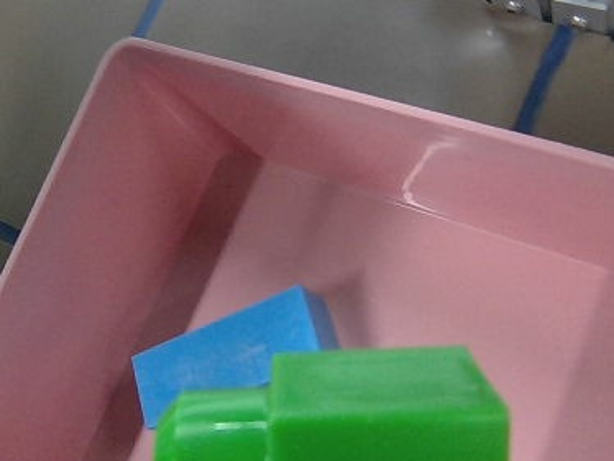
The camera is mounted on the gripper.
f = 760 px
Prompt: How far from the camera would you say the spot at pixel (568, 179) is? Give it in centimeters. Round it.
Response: 27cm

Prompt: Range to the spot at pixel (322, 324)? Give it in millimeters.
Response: 356mm

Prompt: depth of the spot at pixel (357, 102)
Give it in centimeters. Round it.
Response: 29cm

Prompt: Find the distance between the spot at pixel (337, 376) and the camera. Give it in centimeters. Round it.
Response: 13cm

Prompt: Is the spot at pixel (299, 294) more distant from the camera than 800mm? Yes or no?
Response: No

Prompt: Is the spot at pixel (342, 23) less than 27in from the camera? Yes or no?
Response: Yes

